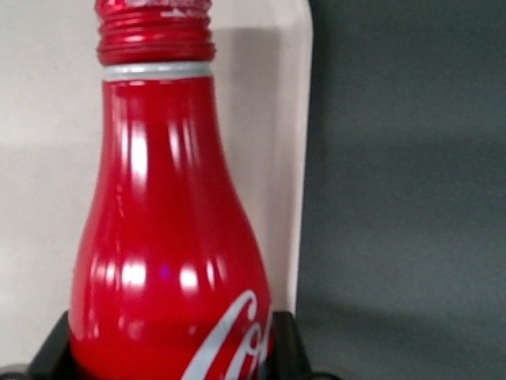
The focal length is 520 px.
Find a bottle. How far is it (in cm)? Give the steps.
Pixel: (168, 315)
Edges: (83, 232), (251, 232)
Size in pixels = 251 - 83 = 168 px
Real size ≈ 4.1 cm
Distance from the camera = focal length · real size / size in pixels = 520 · 4.1 / 168 = 12.7 cm
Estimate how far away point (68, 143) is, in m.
0.18
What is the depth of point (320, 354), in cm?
18.1
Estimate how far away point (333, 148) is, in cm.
17.5
